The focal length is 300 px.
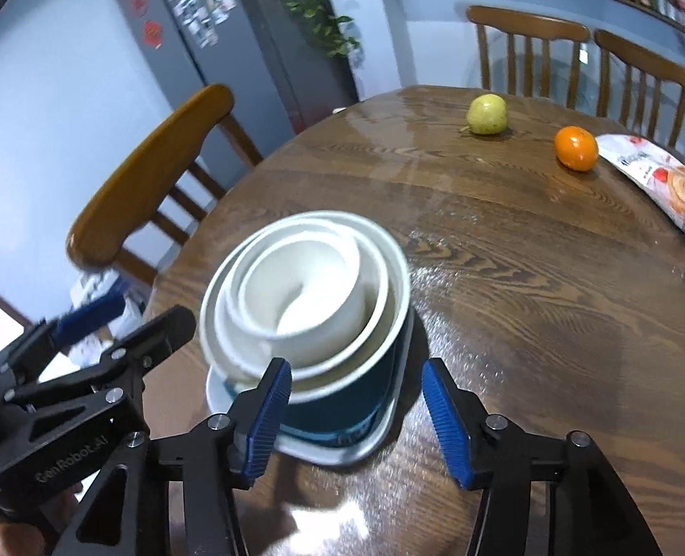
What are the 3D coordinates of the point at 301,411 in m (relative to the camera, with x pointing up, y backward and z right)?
(-0.081, -0.170, -0.026)

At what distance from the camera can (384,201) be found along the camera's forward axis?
32.1 centimetres

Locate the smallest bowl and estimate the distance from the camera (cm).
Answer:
(305, 294), 22.5 cm

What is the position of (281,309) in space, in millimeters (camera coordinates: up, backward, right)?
(-23, -218, -45)

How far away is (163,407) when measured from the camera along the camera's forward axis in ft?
0.80

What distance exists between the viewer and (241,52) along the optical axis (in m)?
0.84

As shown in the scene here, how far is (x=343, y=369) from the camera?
0.507 ft

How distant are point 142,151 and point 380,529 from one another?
568 mm

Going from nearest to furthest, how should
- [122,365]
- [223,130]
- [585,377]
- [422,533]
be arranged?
[122,365], [422,533], [585,377], [223,130]

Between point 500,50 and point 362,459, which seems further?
point 500,50

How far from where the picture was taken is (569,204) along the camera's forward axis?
0.827 ft

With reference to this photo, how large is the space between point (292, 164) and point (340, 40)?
1015 millimetres

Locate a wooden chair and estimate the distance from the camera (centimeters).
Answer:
(148, 172), 39.2 centimeters

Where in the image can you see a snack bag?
(666, 192)

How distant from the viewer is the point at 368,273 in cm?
19.0

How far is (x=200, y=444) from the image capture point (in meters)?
0.07

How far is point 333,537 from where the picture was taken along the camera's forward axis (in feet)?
0.49

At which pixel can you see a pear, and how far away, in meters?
[487,114], 0.319 meters

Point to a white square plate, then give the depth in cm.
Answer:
(320, 452), 17.2 cm

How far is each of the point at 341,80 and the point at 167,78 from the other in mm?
907

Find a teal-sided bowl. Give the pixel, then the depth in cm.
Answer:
[339, 406], 16.6 cm

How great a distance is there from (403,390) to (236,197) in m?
0.35

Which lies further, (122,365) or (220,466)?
(122,365)
